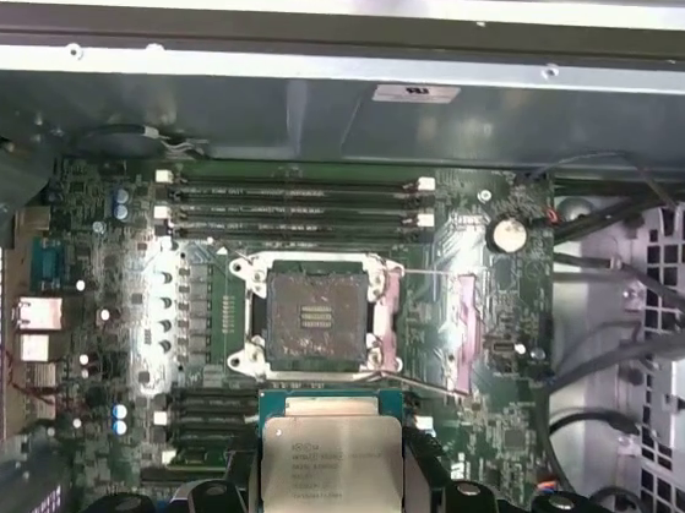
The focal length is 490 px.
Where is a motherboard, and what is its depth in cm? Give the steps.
Position in the image: (226, 279)
Endpoints: (64, 331), (549, 331)
Size in pixels = 549 − 64 = 485 px
Real size ≈ 28.7 cm
Distance = focal length × real size ÷ size in pixels = 490 × 28.7 ÷ 485 = 29.0 cm
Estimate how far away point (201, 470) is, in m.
0.284
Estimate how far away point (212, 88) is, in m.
0.157
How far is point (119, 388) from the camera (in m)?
0.287
